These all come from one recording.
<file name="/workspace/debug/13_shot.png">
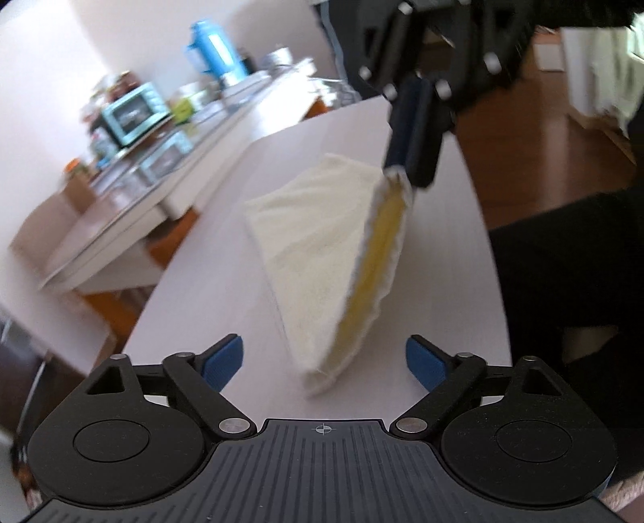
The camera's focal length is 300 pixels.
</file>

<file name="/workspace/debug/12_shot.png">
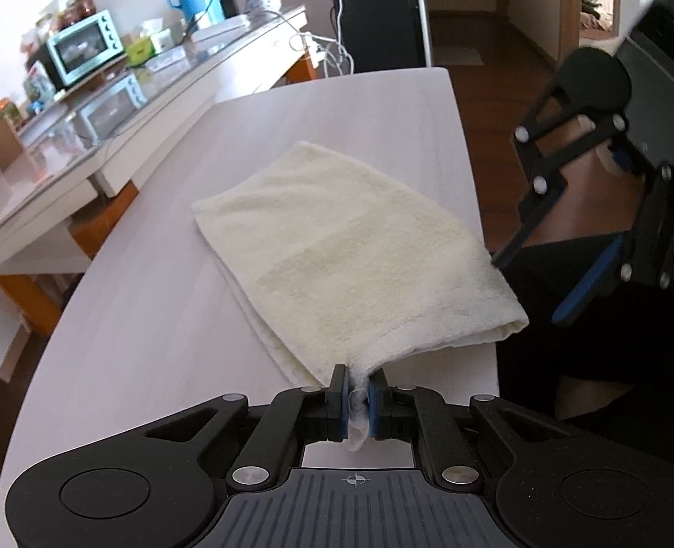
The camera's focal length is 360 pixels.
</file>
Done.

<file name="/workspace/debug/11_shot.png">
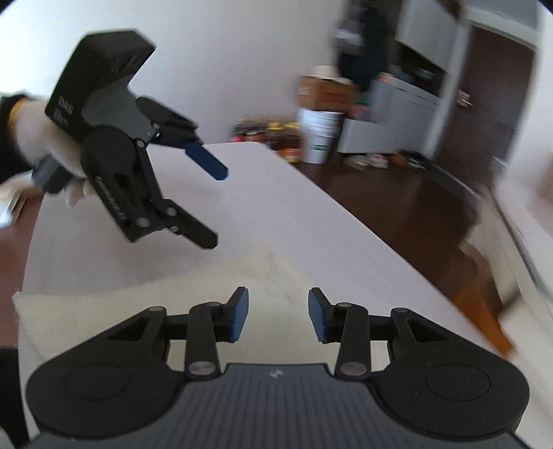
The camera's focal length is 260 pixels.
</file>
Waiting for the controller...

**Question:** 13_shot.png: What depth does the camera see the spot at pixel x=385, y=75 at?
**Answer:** approx. 14.5 centimetres

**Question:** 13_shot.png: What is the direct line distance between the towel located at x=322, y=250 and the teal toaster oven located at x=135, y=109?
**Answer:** approx. 189.4 centimetres

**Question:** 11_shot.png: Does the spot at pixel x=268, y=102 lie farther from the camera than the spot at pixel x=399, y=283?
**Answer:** yep

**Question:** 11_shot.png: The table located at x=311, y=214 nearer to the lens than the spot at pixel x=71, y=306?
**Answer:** nope

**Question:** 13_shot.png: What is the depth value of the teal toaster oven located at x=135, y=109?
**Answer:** approx. 141.3 centimetres

